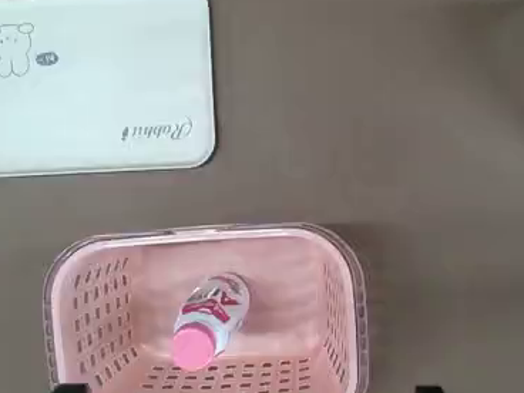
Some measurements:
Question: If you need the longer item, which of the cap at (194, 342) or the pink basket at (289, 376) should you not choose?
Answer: the cap

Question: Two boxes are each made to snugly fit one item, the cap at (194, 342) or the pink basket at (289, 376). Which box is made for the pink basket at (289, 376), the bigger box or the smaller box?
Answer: the bigger box

